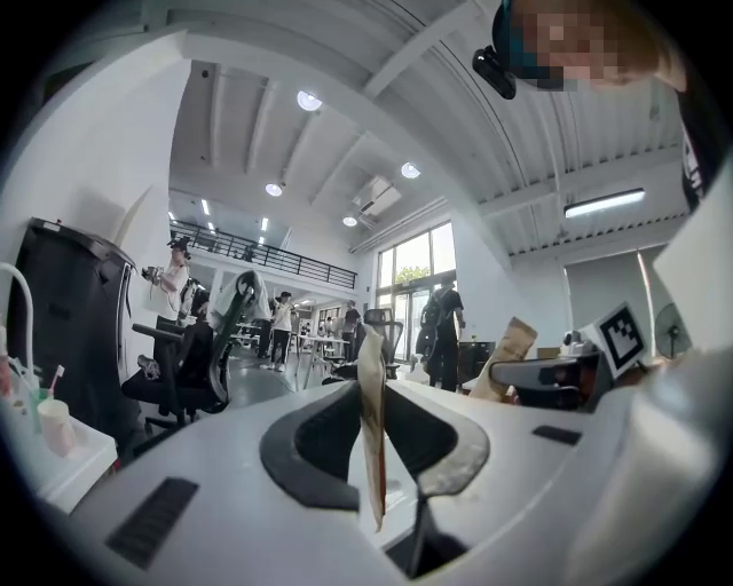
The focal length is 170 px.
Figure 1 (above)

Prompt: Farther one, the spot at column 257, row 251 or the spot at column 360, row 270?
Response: spot at column 360, row 270

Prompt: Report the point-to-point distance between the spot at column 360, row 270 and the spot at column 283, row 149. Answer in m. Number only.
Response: 5.12

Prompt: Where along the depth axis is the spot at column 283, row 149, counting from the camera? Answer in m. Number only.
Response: 4.11

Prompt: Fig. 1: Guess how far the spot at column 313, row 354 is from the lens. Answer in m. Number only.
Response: 2.06

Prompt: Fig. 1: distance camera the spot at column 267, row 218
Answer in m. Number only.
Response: 5.45

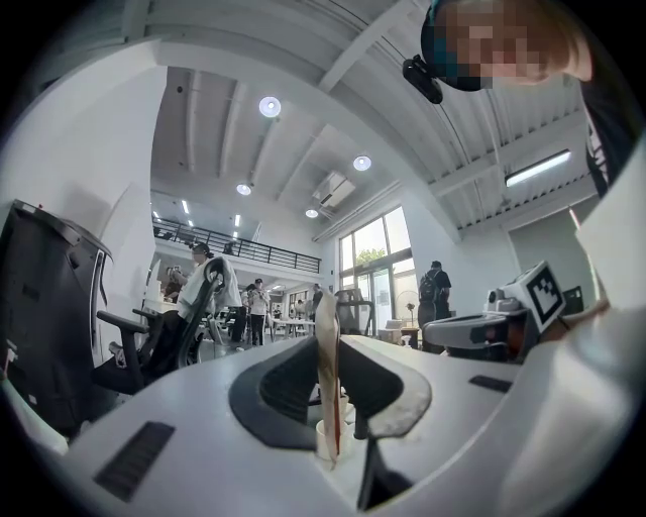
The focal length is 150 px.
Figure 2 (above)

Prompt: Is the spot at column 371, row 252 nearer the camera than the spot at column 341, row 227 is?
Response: yes

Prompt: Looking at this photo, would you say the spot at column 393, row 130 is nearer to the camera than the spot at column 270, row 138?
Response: yes

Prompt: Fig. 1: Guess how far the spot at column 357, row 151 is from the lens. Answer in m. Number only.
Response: 4.07

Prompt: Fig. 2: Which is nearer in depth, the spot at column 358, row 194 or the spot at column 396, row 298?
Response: spot at column 396, row 298

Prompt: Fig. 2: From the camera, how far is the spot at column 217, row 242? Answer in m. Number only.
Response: 4.86

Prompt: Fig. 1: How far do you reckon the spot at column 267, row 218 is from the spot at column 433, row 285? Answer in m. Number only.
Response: 6.12

